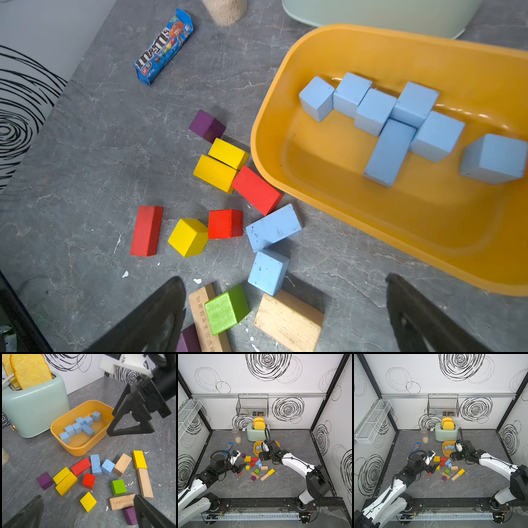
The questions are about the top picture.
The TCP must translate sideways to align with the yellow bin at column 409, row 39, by 11 centimetres right.
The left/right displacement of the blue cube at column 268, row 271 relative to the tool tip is 2 centimetres left.
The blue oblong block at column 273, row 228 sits 13 centimetres from the gripper's fingertips.
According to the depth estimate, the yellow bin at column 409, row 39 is 18 centimetres from the camera.
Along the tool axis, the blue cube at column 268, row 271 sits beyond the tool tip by 7 centimetres.
